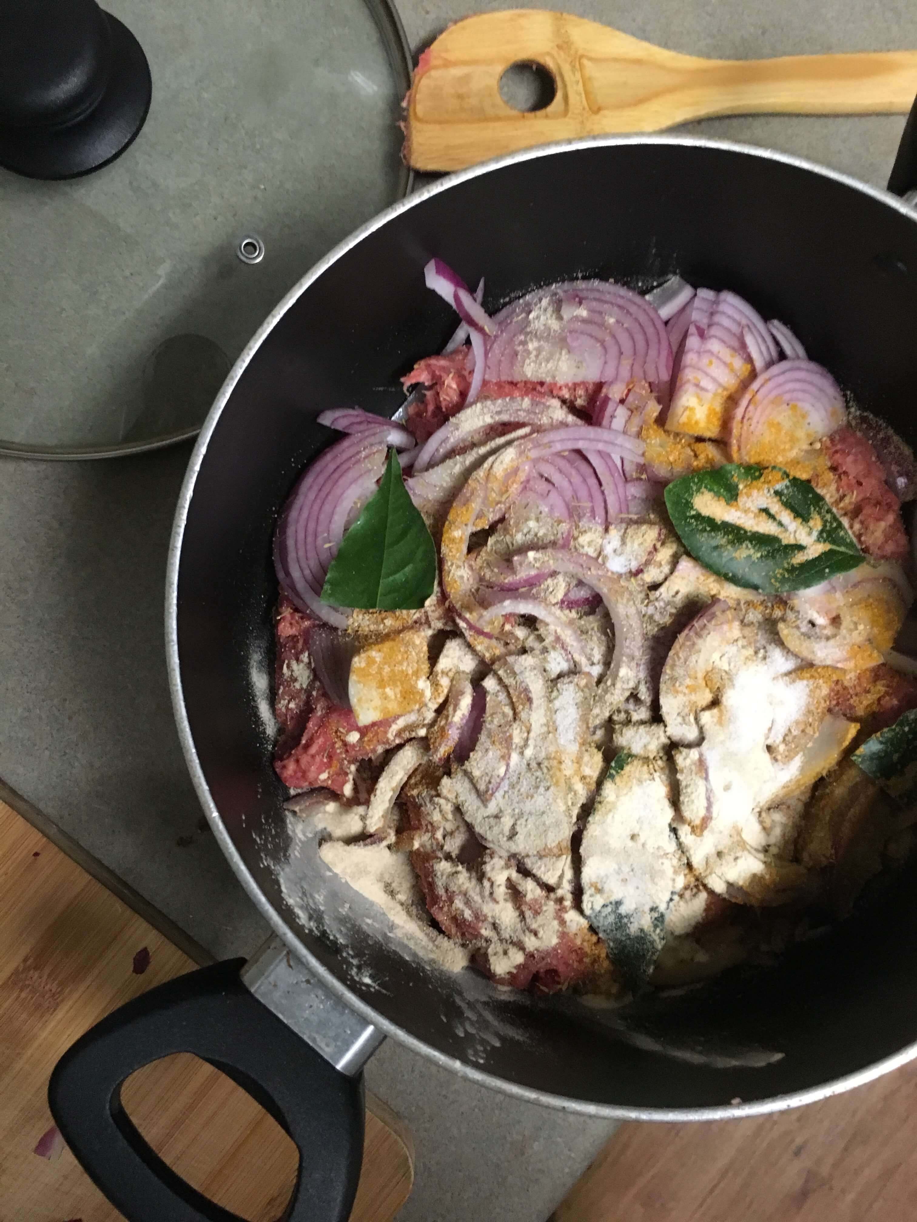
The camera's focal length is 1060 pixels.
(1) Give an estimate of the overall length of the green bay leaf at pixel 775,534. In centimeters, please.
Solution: 6.2
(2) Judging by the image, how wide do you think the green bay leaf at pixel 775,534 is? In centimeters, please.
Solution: 3.6
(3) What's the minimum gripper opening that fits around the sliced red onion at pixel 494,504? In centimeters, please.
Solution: 5.6
